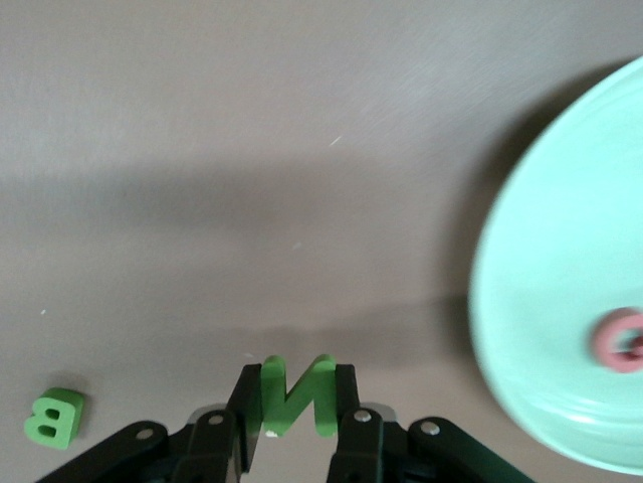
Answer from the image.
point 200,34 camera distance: 0.166 m
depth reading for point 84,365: 0.207 m
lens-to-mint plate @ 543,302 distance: 0.187 m
